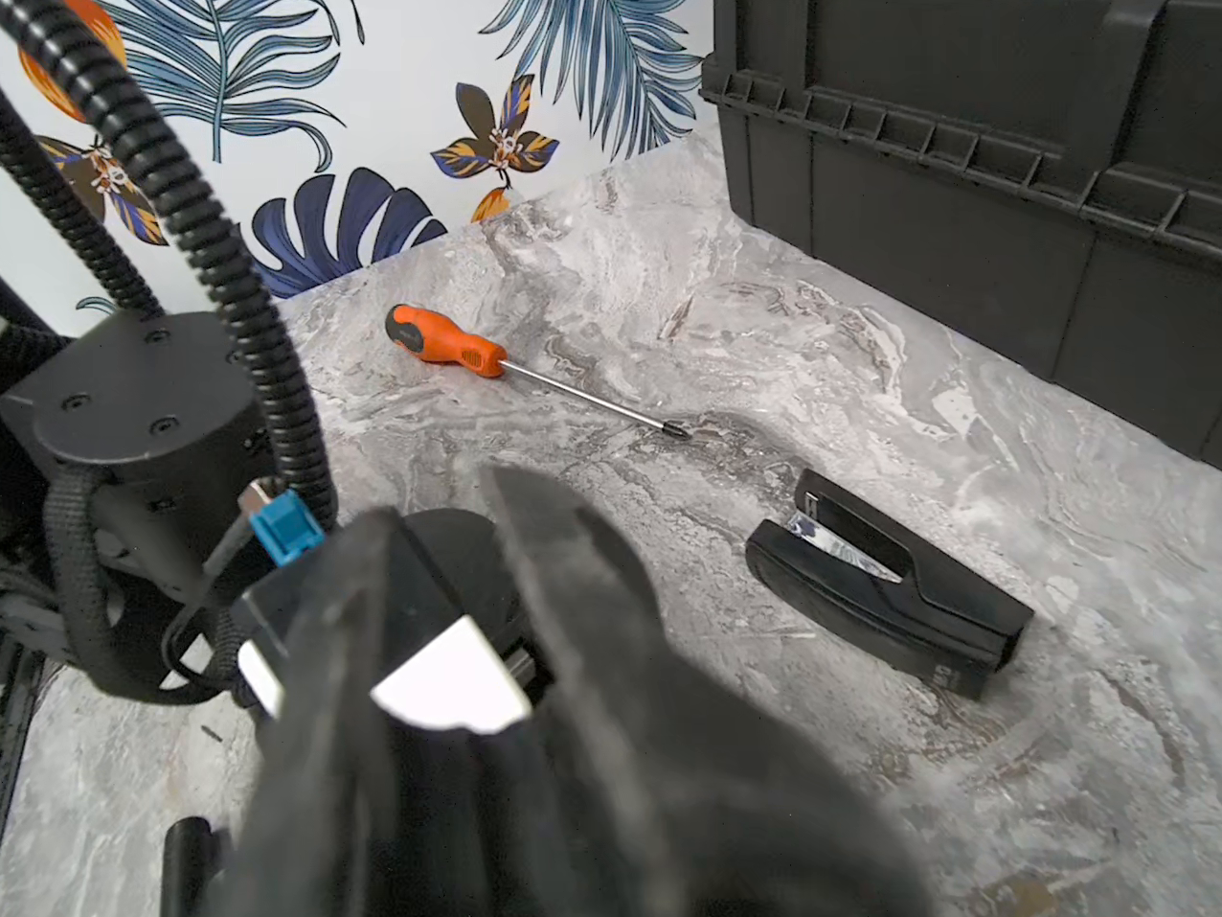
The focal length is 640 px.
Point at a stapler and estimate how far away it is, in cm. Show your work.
Location: (840, 563)
Opposite edges: (851, 643), (919, 537)
Size in the image = √((919 - 851)² + (643 - 537)²) = 126 px
Real size ≈ 4.9 cm
Distance = focal length · real size / size in the image = 640 · 4.9 / 126 = 24.9 cm
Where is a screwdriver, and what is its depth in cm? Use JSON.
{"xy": [425, 332], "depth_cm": 46.3}
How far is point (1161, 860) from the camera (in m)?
0.199
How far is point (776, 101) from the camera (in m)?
0.422
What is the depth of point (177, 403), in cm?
16.8
